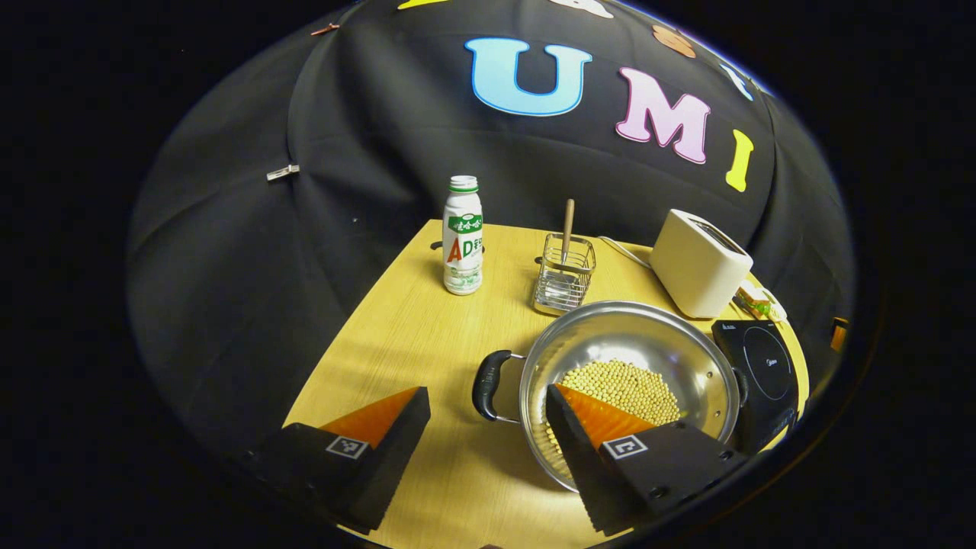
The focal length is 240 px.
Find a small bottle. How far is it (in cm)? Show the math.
Position in the image: (462, 208)
Endpoints: (443, 235), (482, 235)
Apparent size = 482 - 443 = 39 px
Actual size ≈ 5.4 cm
Distance = focal length × actual size / apparent size = 240 × 5.4 / 39 = 33.2 cm
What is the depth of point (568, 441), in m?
0.09
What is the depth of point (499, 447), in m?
0.19
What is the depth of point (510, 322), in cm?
34.3
